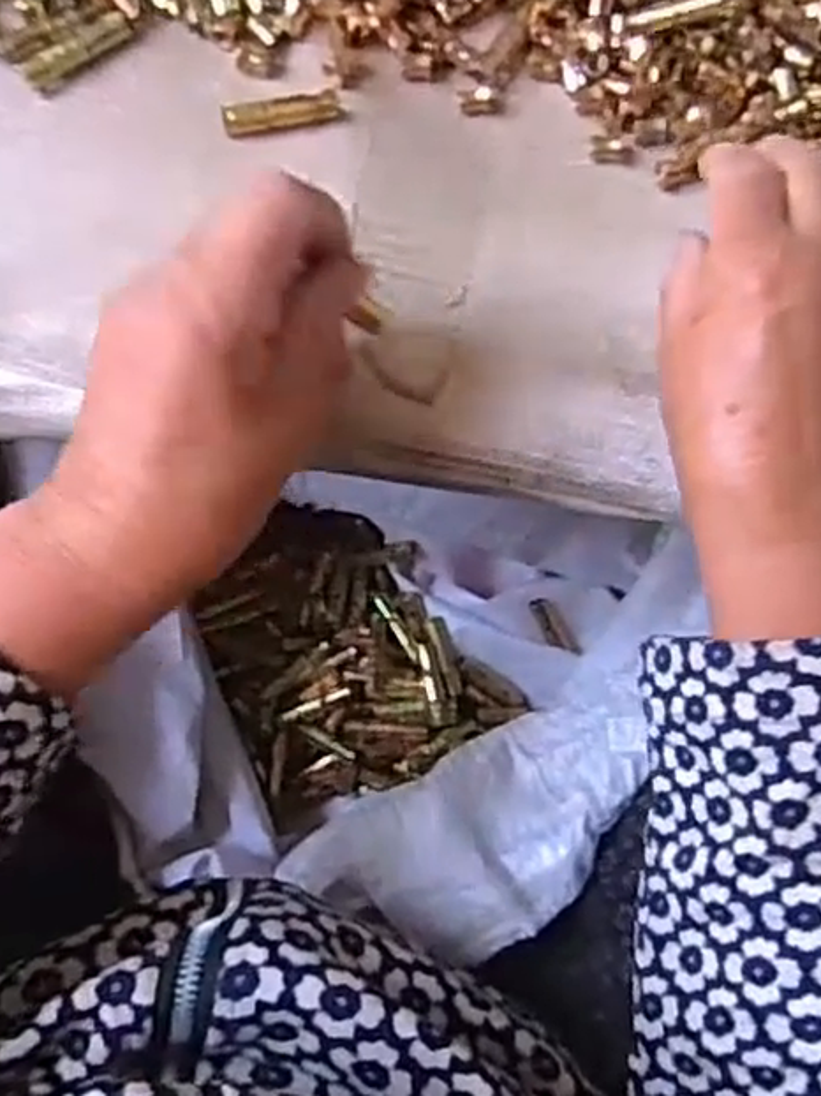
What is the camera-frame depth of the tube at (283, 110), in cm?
38.3
